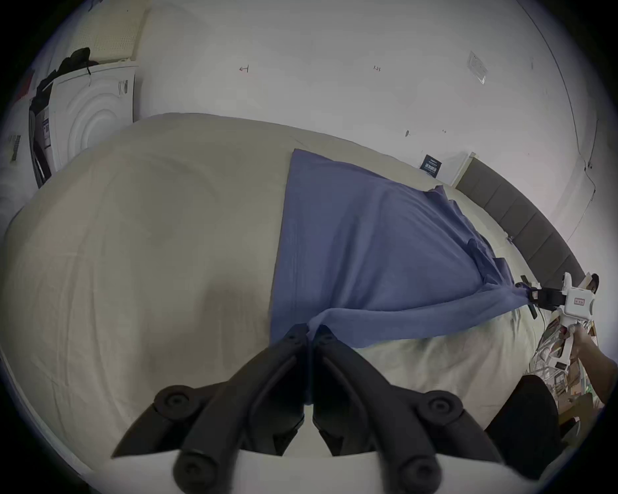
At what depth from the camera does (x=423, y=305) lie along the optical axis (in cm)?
18.9

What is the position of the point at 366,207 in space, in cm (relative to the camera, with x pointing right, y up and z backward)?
(9.0, 6.3, -28.2)

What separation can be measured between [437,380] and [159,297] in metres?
0.29

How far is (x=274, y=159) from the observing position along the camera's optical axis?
381 millimetres

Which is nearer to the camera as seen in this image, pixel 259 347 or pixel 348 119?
pixel 259 347

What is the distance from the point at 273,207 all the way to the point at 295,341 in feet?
0.66

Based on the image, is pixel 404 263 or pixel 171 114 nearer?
pixel 404 263

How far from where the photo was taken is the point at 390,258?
22.4cm

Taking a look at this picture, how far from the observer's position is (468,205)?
2.591ft

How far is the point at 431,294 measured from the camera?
200 millimetres

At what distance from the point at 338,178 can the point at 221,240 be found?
0.24 metres

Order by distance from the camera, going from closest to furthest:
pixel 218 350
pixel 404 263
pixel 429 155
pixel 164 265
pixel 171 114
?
pixel 218 350 → pixel 164 265 → pixel 404 263 → pixel 171 114 → pixel 429 155

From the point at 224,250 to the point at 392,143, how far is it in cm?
117.9

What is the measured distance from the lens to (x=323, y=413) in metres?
0.07

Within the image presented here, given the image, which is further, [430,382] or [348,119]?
[348,119]

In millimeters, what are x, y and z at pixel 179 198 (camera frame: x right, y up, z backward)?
(-181, 68, -217)

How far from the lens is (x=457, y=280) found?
22.2 cm

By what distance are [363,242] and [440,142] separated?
1.31 meters

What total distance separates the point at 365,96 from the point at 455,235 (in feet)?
2.97

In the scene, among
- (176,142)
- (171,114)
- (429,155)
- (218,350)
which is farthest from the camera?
(429,155)

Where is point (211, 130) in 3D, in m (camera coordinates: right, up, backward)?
(-0.313, 0.374, -0.475)

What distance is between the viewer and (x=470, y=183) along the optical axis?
3.154 ft

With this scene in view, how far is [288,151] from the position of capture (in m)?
0.45
